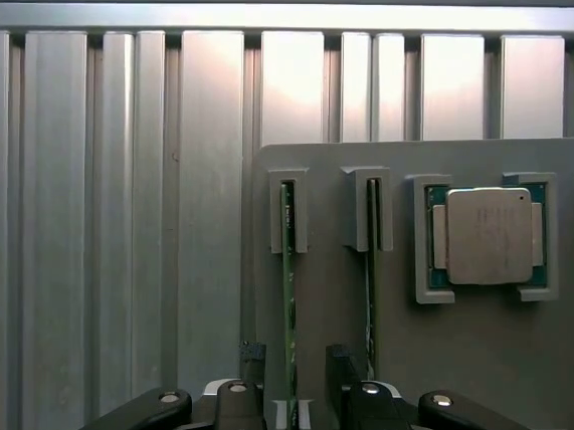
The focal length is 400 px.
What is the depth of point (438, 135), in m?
0.195
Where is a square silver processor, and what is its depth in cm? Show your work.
Pixel: (489, 218)
Edges: (489, 188), (489, 283)
Apparent span = 283 - 188 = 95 px
Real span ≈ 4.2 cm
Distance = focal length * real span / apparent span = 400 * 4.2 / 95 = 17.7 cm
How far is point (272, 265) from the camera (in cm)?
19.2
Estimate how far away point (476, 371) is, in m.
0.189
